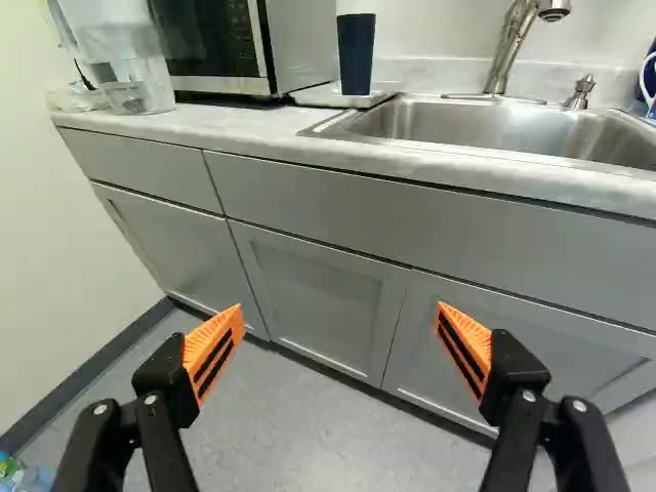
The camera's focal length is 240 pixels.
Does the point at 201,155 or the point at 618,292 sit farther from the camera? Answer: My answer is the point at 201,155.
Does the point at 206,382 or the point at 532,69 sit farther from the camera? Answer: My answer is the point at 532,69.
Does the point at 105,174 or the point at 140,27 sit farther from the camera? Answer: My answer is the point at 105,174.
What's the distance from my viewpoint to the point at 288,322 in cm? Answer: Roughly 80.9 cm from the viewpoint.
dist the point at 618,292 to the point at 206,382 in cm? Answer: roughly 51.0 cm
Now find how far the point at 140,27 is from the point at 532,69. In cm, please. Answer: My estimate is 100.7 cm.
